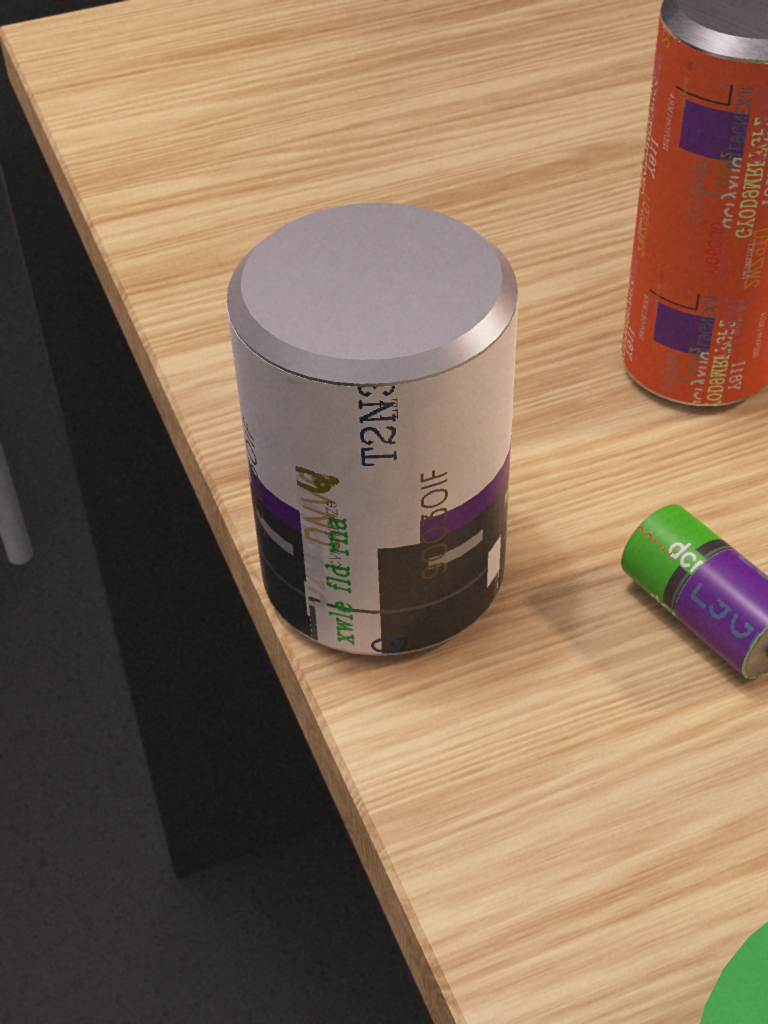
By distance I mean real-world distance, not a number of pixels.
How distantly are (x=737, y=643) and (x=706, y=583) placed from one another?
0.019 m

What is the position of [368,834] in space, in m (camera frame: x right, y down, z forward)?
(-0.004, 0.085, 0.383)

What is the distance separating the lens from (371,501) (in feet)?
1.219

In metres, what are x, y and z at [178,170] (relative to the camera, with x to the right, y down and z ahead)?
(-0.086, -0.142, 0.605)

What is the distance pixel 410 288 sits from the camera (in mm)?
363

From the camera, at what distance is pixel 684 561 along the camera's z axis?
0.412 meters

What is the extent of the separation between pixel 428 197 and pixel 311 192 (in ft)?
0.157

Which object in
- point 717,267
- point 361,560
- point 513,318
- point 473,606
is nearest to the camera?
point 513,318

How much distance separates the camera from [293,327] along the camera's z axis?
353 mm

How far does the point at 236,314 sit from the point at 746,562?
0.161 metres

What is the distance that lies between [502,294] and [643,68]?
0.339 m

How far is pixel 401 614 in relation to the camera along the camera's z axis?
15.90 inches

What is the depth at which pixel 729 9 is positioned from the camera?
0.410m

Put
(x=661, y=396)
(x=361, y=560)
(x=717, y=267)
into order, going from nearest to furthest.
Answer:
(x=361, y=560)
(x=717, y=267)
(x=661, y=396)

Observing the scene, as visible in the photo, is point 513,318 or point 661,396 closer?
point 513,318

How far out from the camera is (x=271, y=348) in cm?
35.1

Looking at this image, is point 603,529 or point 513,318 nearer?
point 513,318

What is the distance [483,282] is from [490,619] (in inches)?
4.39

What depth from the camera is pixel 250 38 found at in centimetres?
68.4

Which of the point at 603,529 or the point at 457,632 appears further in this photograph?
the point at 603,529

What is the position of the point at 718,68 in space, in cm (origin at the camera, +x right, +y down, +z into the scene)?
(9.3, -12.3, 40.3)

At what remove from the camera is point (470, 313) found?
35.5 centimetres

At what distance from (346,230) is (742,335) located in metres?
0.153
